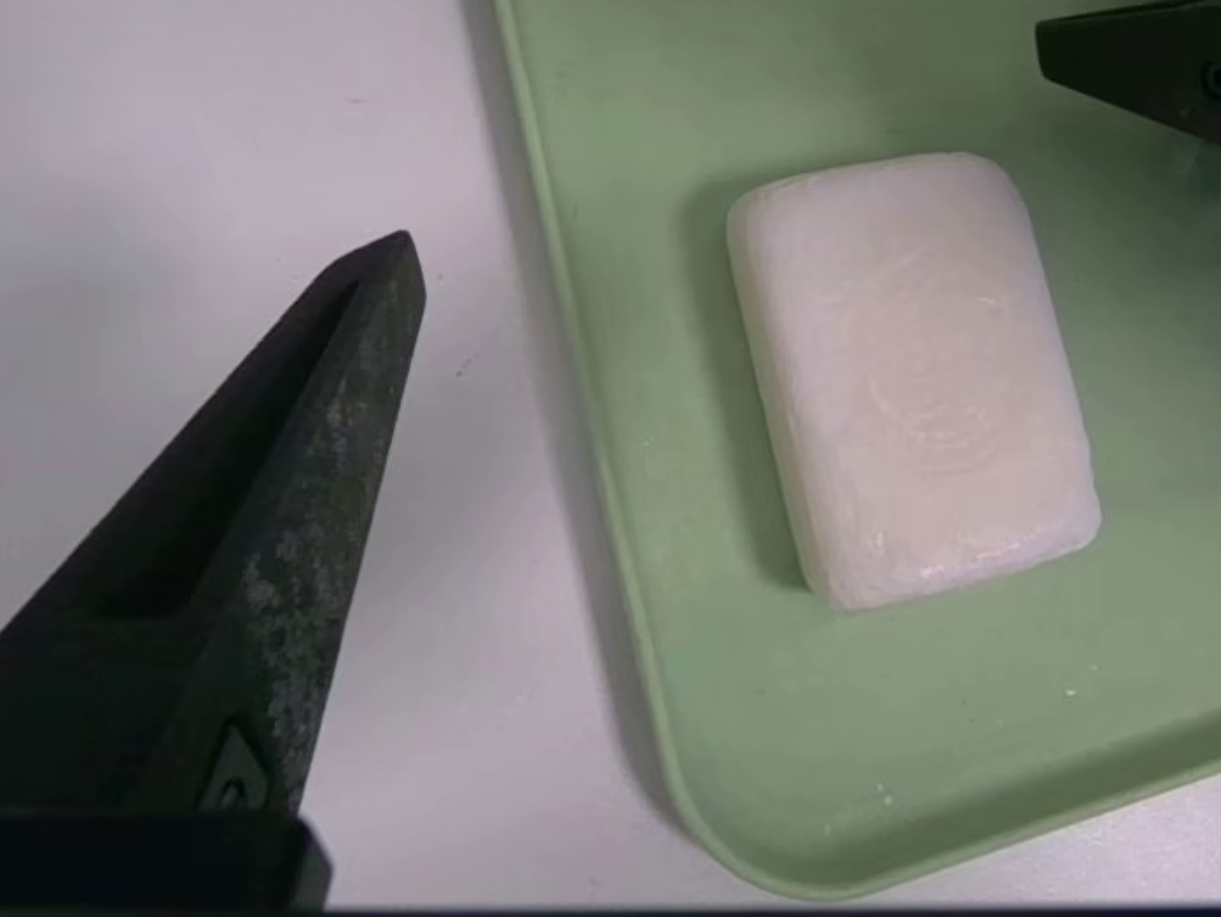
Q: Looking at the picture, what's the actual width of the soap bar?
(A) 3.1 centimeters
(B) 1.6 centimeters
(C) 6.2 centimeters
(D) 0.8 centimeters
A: (C)
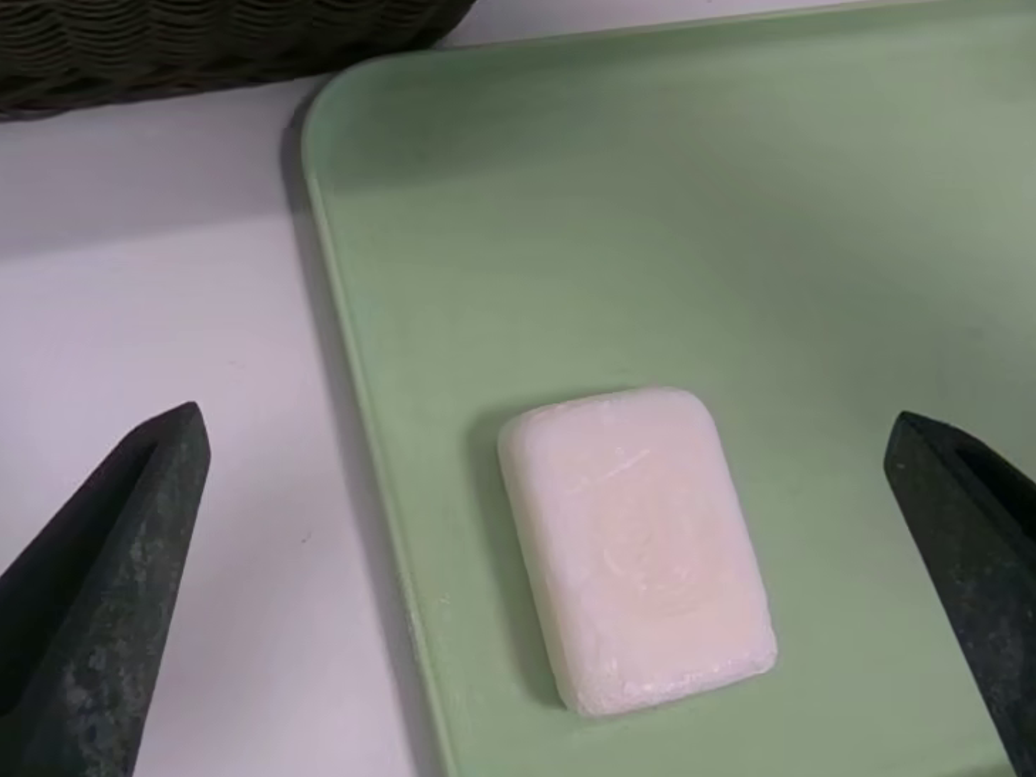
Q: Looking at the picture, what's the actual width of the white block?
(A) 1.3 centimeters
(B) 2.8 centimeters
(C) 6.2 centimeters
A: (C)
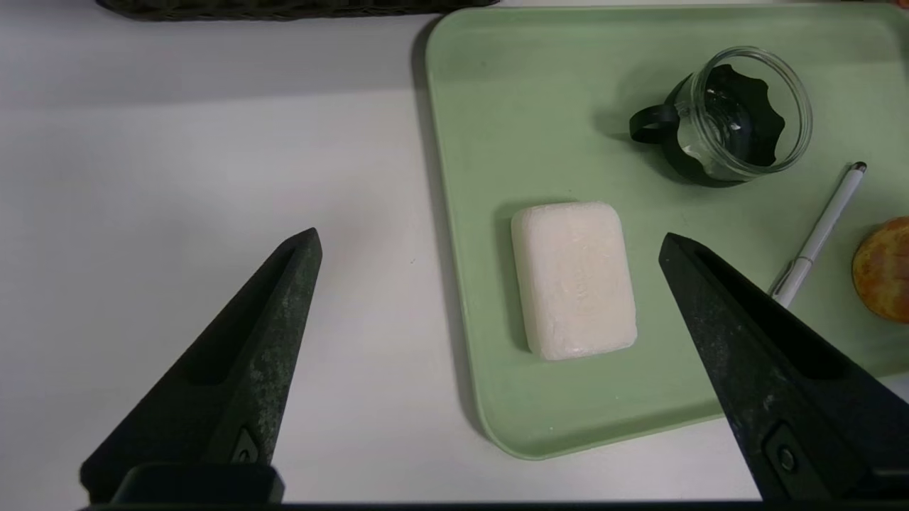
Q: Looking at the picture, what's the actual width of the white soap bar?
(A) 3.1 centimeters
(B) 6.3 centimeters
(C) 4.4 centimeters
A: (B)
